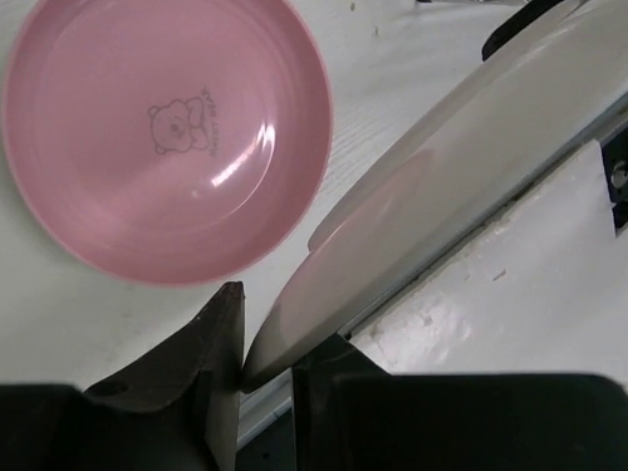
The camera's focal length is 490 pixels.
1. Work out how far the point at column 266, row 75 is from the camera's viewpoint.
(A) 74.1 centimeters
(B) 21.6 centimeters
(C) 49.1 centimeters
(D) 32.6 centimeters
D
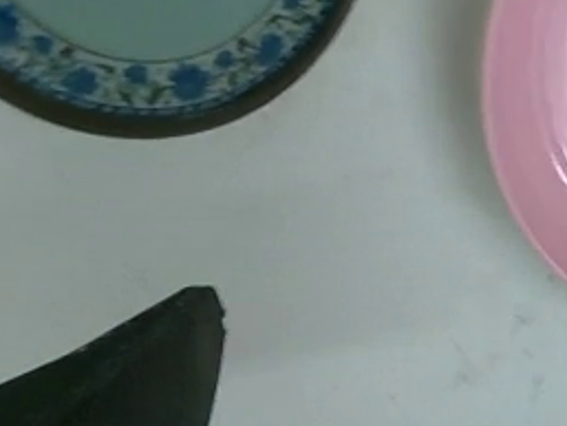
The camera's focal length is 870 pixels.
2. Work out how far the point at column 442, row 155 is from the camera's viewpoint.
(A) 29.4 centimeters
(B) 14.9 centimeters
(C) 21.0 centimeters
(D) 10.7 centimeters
A
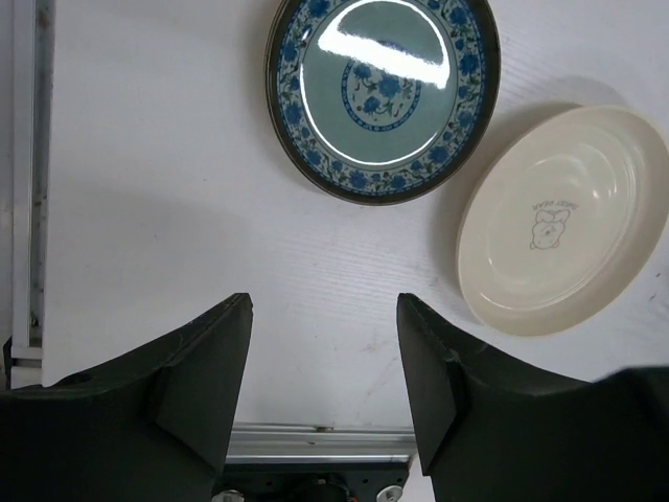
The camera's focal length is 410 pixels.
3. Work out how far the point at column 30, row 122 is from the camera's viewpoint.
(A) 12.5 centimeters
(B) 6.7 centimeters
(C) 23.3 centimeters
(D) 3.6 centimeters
C
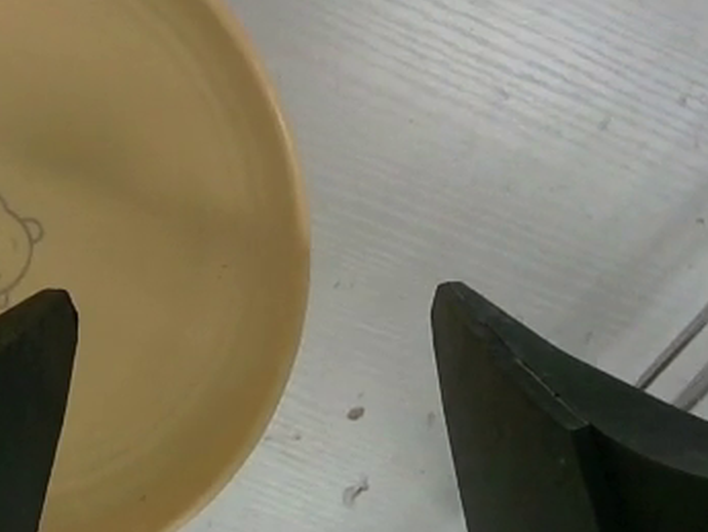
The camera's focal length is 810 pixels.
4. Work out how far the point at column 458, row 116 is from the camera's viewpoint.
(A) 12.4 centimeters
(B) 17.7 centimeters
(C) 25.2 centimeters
C
